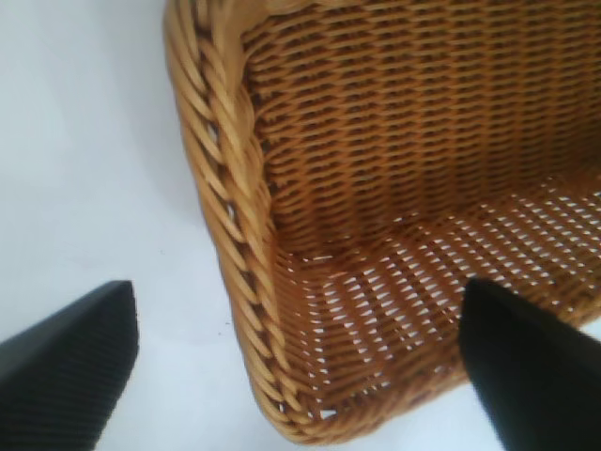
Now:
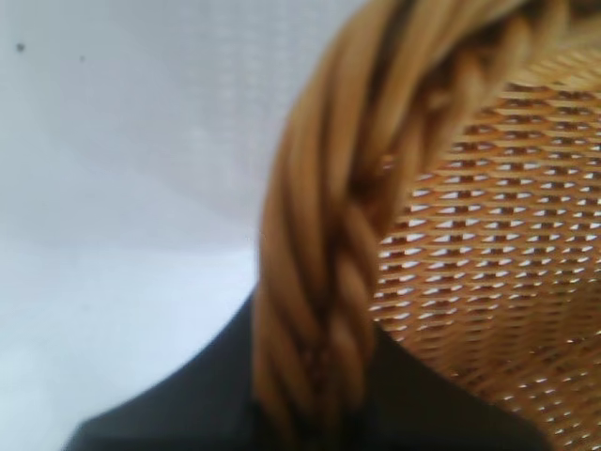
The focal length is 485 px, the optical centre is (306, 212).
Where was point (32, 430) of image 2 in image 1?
[110, 274]
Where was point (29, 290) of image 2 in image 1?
[157, 139]
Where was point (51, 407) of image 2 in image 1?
[133, 257]
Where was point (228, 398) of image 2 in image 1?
on the gripper
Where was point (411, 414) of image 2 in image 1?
on the gripper
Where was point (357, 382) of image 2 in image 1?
on the gripper
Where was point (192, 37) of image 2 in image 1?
out of view
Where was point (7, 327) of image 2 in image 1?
[128, 166]
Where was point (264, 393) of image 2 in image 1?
on the gripper
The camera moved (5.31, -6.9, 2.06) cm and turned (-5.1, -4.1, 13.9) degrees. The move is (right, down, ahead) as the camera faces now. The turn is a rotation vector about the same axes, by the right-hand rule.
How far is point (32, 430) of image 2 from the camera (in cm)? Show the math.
Match in image 1: (110, 274)
Lens distortion: small
With the camera's turn undone = (110, 274) rotated by (5.1, 4.1, -13.9) degrees = (166, 269)
Disparity in y = 269 - 430 = -161 px
Pixels from centre = 269 - 212 = 57 px
Depth = (focal length · move down - pixels from centre · move ahead) / disparity = (485 · (-6.9) - 57 · 2.06) / (-161) = (-3346.5 - 117.42) / (-161) = -3463.92 / (-161) = 21.5 cm
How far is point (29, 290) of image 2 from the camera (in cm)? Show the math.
Match in image 1: (157, 139)
Lens distortion: small
With the camera's turn undone = (157, 139) rotated by (5.1, 4.1, -13.9) degrees = (174, 130)
Disparity in y = 130 - 290 = -160 px
Pixels from centre = 130 - 212 = -82 px
Depth = (focal length · move down - pixels from centre · move ahead) / disparity = (485 · (-6.9) - (-82) · 2.06) / (-160) = (-3346.5 - (-168.92)) / (-160) = -3177.58 / (-160) = 19.9 cm
